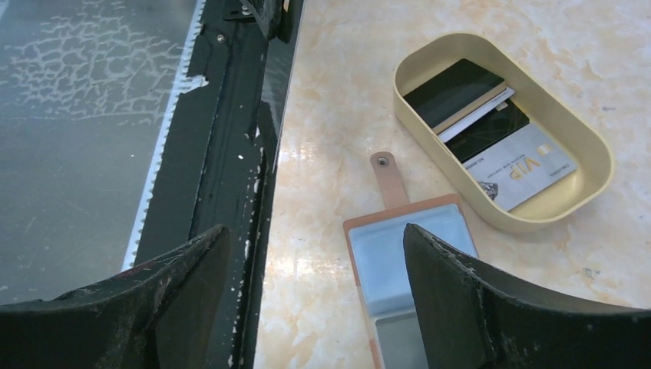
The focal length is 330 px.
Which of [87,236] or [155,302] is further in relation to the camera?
[87,236]

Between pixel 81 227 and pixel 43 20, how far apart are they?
0.36 meters

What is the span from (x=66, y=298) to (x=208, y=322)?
5.6cm

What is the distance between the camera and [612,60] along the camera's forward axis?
0.32 metres

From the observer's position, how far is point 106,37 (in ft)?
1.49

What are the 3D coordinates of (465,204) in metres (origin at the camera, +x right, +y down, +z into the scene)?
(0.123, 0.015, 0.292)

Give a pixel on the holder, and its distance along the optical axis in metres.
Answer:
[381,261], 0.272 metres

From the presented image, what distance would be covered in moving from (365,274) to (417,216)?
66 millimetres

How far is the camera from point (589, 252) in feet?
0.86

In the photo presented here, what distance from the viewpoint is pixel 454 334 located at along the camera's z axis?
0.09m

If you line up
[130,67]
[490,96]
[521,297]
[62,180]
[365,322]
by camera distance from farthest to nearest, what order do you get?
[130,67], [62,180], [490,96], [365,322], [521,297]

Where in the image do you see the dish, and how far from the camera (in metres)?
(530, 224), 0.241 metres

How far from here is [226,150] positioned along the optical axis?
1.164 feet

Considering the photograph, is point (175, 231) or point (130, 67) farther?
point (130, 67)

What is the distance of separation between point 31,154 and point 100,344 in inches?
18.23

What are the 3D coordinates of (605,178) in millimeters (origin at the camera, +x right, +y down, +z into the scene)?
(206, -6, 242)

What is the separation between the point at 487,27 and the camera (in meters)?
0.36

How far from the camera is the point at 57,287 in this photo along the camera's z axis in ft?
1.06

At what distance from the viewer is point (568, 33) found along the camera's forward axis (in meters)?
0.34
